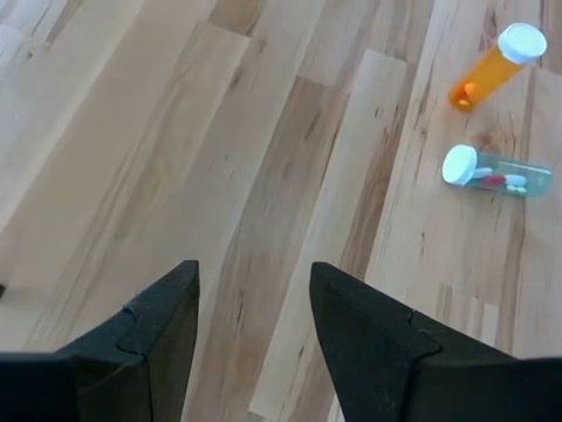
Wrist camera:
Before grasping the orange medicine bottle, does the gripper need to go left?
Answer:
No.
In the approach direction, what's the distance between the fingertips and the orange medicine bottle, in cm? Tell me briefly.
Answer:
Something like 15.8 cm.
